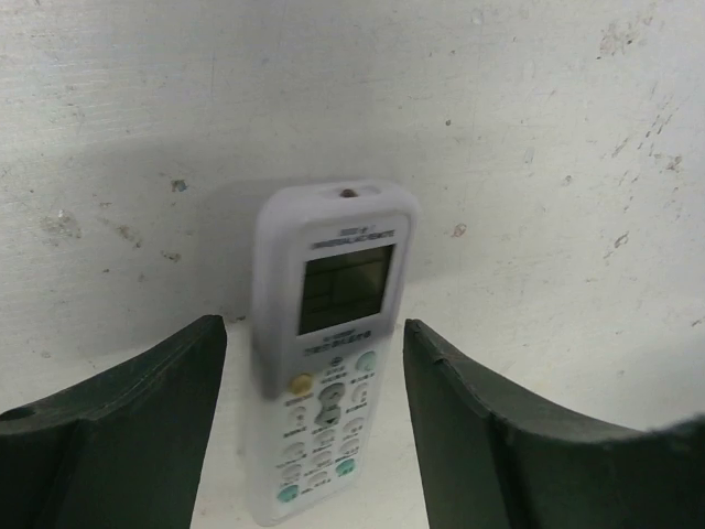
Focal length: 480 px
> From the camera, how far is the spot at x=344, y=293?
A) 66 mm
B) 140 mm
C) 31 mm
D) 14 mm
B
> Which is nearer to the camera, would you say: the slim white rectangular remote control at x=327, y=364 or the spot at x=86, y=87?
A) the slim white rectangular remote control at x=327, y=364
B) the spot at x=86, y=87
B
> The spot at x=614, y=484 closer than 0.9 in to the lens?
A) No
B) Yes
A
